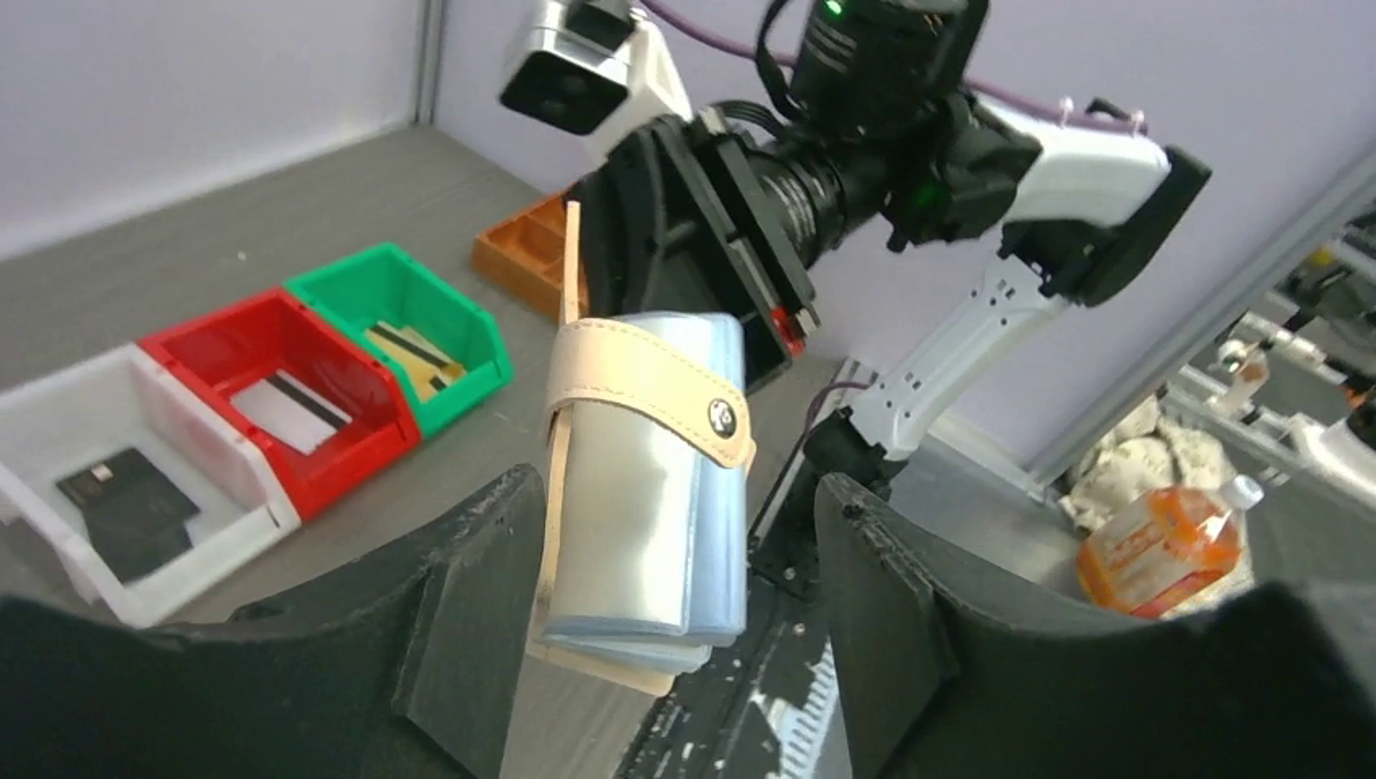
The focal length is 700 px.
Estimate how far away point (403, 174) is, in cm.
91.9
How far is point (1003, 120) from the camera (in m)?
0.346
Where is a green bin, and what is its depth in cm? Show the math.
Location: (375, 288)
Edge pixels: (348, 258), (480, 401)
Apparent span = sqrt((480 - 348)^2 + (401 - 258)^2) = 195 px
True span: about 18.6 cm
Distance = focal length * true span / apparent span = 700 * 18.6 / 195 = 66.8 cm
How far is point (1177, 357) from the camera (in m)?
0.778
